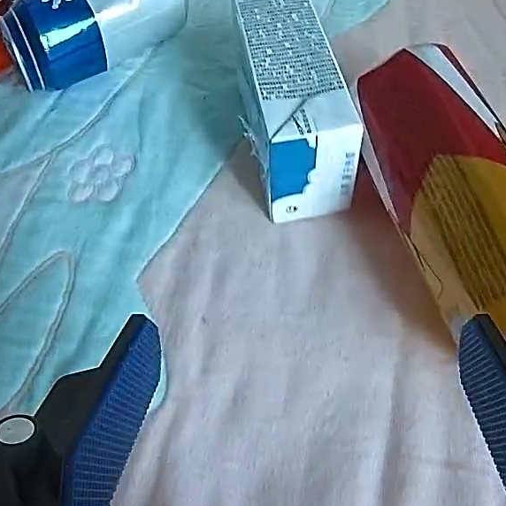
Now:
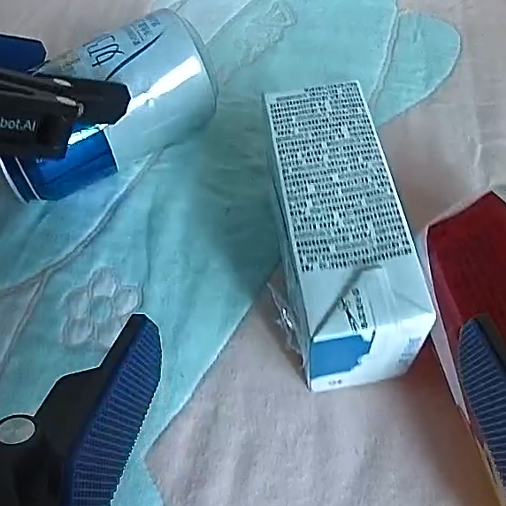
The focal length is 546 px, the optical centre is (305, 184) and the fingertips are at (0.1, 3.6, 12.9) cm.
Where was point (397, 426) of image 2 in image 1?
[344, 247]
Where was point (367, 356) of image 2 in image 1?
[315, 172]
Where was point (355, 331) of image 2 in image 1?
[302, 135]
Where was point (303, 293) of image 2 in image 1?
[264, 114]
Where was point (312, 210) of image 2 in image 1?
[270, 64]
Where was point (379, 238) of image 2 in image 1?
[320, 80]
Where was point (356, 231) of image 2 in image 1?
[303, 76]
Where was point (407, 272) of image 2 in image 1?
[340, 99]
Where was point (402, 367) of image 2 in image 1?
[345, 196]
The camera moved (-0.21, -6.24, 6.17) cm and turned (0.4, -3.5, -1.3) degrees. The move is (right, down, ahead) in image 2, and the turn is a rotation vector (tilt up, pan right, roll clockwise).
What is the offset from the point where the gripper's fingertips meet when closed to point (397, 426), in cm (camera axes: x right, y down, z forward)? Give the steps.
In image 1: (344, 247)
Lens distortion: too large to triangulate
Depth by eye ~ 19.8 cm
Right of the camera ~ 3.6 cm
Down from the camera ~ 9.6 cm
From the fingertips = (right, down, depth) - fingertips = (3.6, 9.6, 19.8) - (0.1, 3.6, 12.9) = (3.5, 6.0, 6.9) cm
Between the fingers? no
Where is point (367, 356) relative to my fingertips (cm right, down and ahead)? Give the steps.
In image 1: (315, 172)
Lens distortion: small
With the camera's turn undone = (315, 172) rotated by (-0.4, 3.5, 1.3) degrees = (349, 176)
Disparity in y = 176 - 356 = -180 px
Pixels from centre = 176 - 184 = -8 px
Depth = (focal length * move down - pixels from centre * move ahead) / disparity = (546 * (-6.24) - (-8) * 6.17) / (-180) = (-3407.04 - (-49.36)) / (-180) = -3357.68 / (-180) = 18.7 cm
Right of the camera ~ 2.2 cm
Down from the camera ~ 6.1 cm
From the fingertips = (right, down, depth) - fingertips = (2.2, 6.1, 18.7) - (0.1, 3.6, 12.9) = (2.1, 2.5, 5.8) cm
Between the fingers? no
